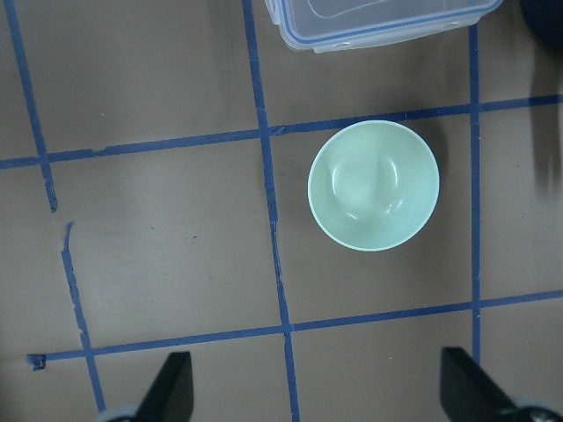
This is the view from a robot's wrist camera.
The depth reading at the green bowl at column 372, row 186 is 468 mm.
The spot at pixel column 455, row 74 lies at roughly 449 mm from the camera.
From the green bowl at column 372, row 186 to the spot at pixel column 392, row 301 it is 147 mm.
